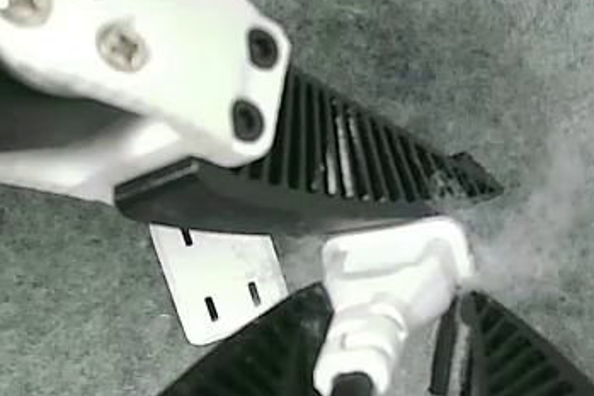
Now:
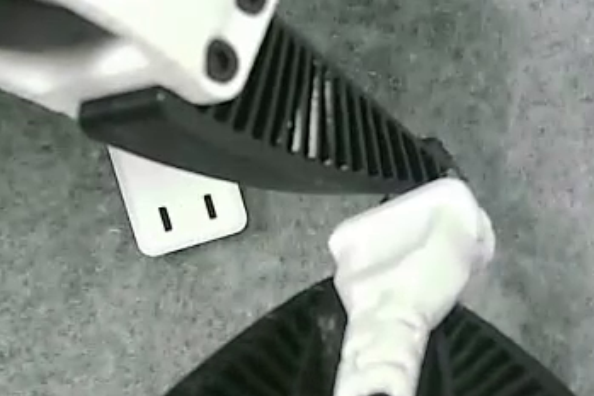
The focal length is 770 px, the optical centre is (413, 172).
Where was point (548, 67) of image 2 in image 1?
[589, 126]
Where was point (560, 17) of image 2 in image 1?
out of view
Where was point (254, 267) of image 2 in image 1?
hidden
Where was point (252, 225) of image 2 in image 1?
hidden
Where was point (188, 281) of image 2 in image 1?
hidden
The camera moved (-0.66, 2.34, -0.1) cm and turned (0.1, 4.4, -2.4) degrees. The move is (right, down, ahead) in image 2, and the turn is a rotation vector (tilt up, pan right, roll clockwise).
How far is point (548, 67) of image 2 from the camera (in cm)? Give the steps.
Match in image 1: (589, 126)
Lens distortion: small
Without the rotation = (589, 126) rotated by (-0.1, -4.4, 2.4) degrees = (529, 134)
Parallax in y = 134 - 67 = 67 px
Pixels from centre = 134 - 172 = -38 px
Depth = (focal length * move down - pixels from centre * move ahead) / parallax = (770 * 2.34 - (-38) * (-0.1)) / 67 = (1801.8 - 3.8) / 67 = 1798 / 67 = 26.8 cm
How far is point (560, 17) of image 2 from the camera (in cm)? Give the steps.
Match in image 1: out of view, so can't triangulate
Depth by eye: about 27.4 cm
